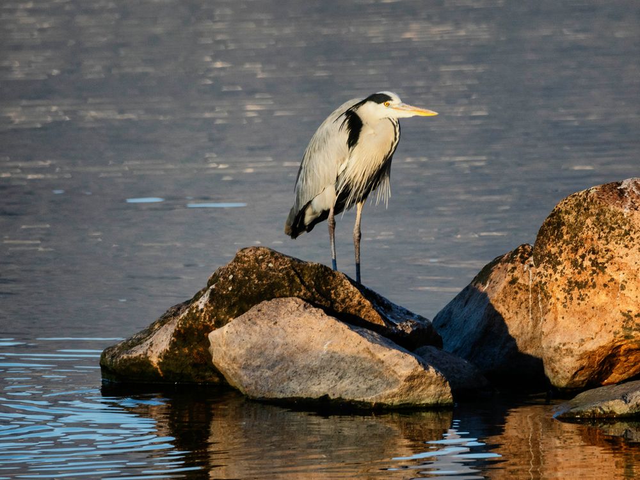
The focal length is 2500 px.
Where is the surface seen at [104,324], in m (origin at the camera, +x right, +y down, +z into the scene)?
(-2.04, 0.80, 23.67)

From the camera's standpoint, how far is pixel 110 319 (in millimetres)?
24203

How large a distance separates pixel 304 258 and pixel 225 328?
11.6 metres

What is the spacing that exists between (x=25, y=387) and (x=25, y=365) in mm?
1576

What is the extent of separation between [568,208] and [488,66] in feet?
158

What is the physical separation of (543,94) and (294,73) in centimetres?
1189

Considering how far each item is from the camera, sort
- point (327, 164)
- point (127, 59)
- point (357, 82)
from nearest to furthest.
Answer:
point (327, 164) → point (357, 82) → point (127, 59)

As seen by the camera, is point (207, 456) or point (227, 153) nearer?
point (207, 456)

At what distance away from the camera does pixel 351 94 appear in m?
55.7

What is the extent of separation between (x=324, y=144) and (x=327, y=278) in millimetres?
5092

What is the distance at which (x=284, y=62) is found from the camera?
7144 centimetres

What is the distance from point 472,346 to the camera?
64.0ft

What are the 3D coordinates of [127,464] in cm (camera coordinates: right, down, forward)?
(-111, 129, 1439)

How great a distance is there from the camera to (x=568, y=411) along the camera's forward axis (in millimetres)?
16453

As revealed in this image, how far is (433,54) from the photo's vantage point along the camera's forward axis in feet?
235

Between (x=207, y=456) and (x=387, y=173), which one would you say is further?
(x=387, y=173)

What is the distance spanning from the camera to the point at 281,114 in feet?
174

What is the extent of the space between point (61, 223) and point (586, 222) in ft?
60.8

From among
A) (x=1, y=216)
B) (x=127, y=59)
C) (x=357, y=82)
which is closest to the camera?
(x=1, y=216)

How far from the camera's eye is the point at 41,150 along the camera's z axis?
48094 mm

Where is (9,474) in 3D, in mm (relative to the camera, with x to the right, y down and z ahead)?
(-1744, 1317, 14008)

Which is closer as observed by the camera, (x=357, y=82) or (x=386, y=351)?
(x=386, y=351)
